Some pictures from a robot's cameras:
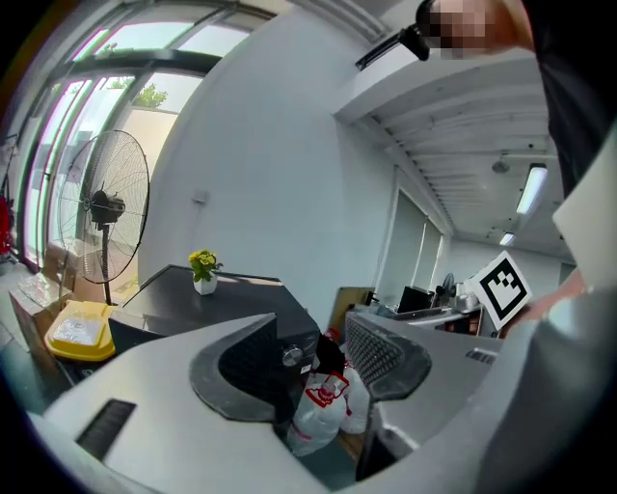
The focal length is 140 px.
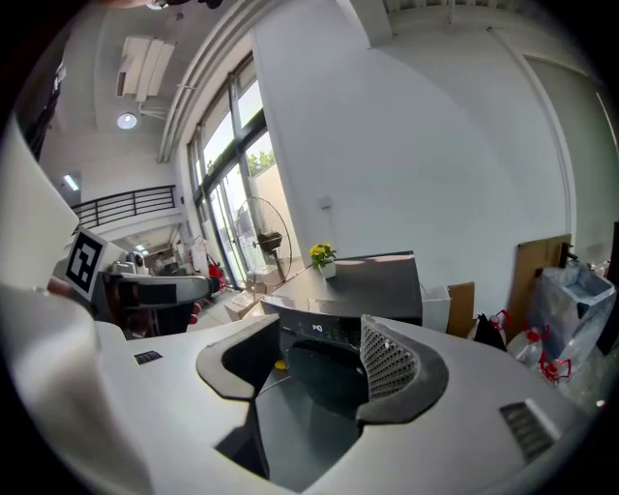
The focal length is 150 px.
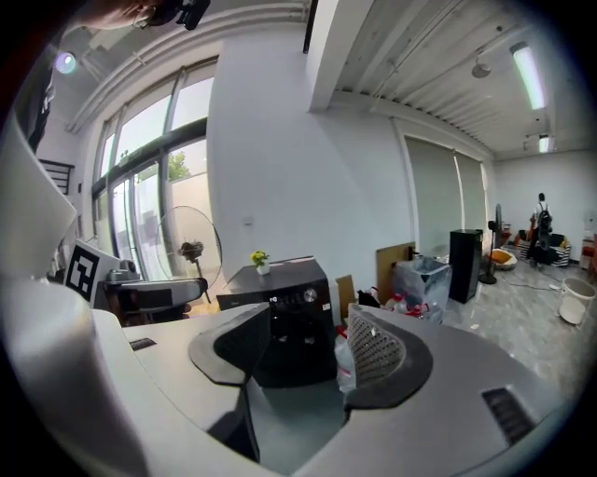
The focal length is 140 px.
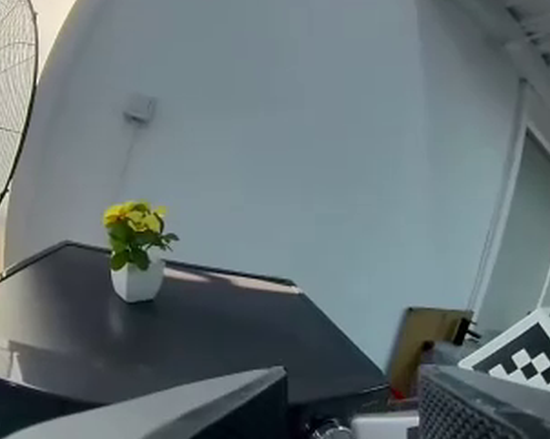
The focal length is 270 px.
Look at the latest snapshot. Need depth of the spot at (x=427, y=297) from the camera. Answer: Around 131.1cm.
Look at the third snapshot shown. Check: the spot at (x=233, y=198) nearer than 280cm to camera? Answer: yes
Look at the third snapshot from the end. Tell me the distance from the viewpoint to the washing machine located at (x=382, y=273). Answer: It's about 53.5cm away.
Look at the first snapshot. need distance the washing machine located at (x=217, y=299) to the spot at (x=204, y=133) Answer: approx 105.7cm
